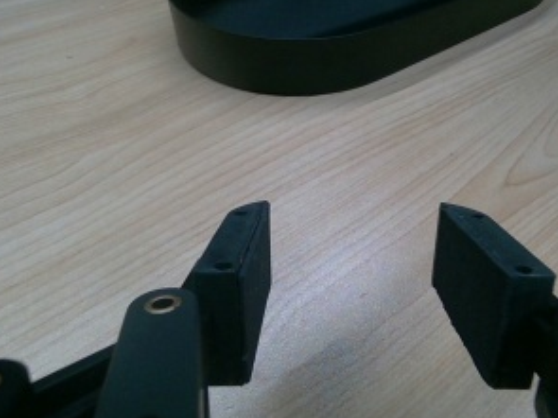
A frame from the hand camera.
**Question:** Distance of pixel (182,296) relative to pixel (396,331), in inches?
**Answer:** Around 3.2 inches, point to point.

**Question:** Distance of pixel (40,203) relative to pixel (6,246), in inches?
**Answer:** Around 0.9 inches, point to point.

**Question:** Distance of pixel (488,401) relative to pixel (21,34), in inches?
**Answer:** Around 12.7 inches, point to point.

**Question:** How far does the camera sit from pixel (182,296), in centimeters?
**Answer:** Close to 7.1 centimeters.

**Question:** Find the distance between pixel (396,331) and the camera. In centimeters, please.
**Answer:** I'd estimate 12.8 centimeters.

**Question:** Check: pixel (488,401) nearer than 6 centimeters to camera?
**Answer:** no

